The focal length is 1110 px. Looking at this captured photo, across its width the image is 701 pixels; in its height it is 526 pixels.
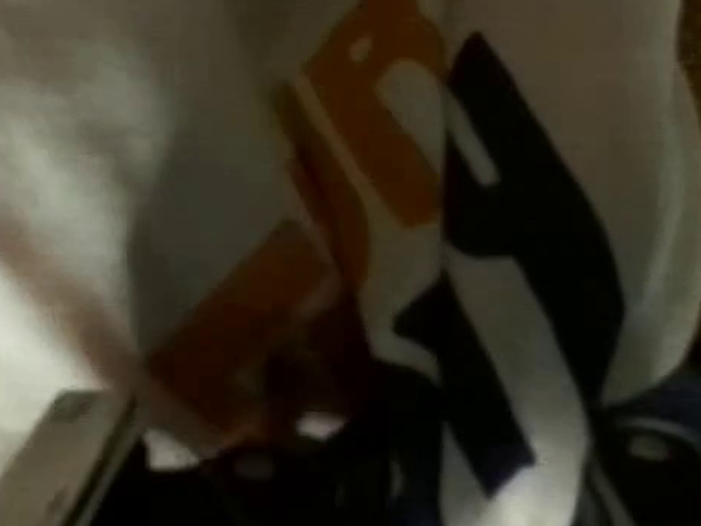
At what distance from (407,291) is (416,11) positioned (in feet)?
0.13

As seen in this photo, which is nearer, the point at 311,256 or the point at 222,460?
the point at 222,460

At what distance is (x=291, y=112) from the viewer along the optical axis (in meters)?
0.16

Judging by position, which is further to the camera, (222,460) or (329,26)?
(329,26)

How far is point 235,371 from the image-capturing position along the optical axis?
0.16 metres

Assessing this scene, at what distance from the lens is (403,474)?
0.431 feet

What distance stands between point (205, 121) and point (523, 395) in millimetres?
60

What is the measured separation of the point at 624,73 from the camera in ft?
0.53

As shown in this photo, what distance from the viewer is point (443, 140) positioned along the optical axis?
6.25 inches

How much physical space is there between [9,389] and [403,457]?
0.184 ft

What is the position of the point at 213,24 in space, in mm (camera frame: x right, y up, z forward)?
(-20, 35, 162)

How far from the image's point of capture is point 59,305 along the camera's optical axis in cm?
15.2

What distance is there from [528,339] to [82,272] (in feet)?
0.21

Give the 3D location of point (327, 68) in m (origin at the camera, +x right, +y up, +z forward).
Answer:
(-0.003, 0.028, 0.163)

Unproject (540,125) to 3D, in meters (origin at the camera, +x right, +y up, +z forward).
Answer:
(0.027, 0.019, 0.159)

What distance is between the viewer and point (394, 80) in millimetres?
161

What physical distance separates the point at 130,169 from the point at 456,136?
0.05m

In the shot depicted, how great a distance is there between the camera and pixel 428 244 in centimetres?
15.7

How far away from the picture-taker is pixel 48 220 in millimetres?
153
